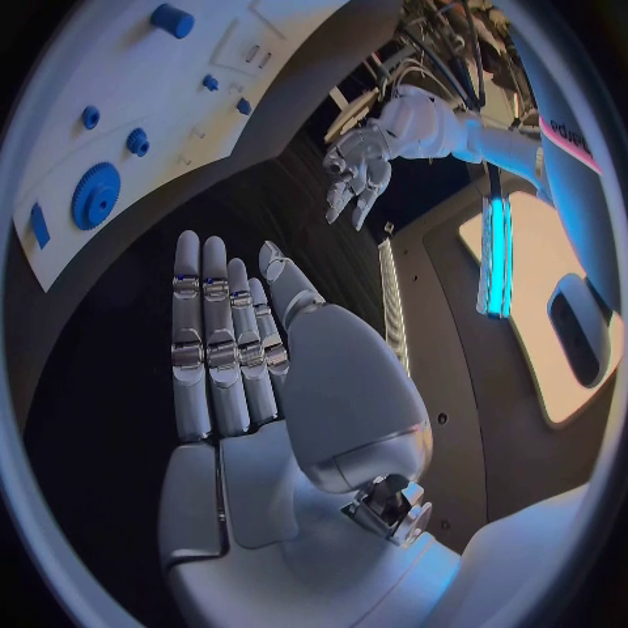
<question>So how far away from us is point (194, 165) in this picture?
[A] 0.12m
[B] 0.43m
[C] 0.23m</question>
<answer>[C] 0.23m</answer>
<question>Please determine how far apart point (395, 208) and point (185, 179) are.
[A] 1.47m
[B] 0.75m
[C] 0.38m
[D] 2.86m</question>
<answer>[D] 2.86m</answer>
<question>is point (415, 344) more distant from the lens than point (395, 208)
[A] No
[B] Yes</question>
<answer>[A] No</answer>
<question>What is the direct line distance between point (245, 128) and point (194, 165)?
[A] 0.13m
[B] 0.25m</question>
<answer>[A] 0.13m</answer>
<question>What distance separates point (185, 179) from the camera?
[A] 0.51m
[B] 0.24m
[C] 0.11m</question>
<answer>[B] 0.24m</answer>
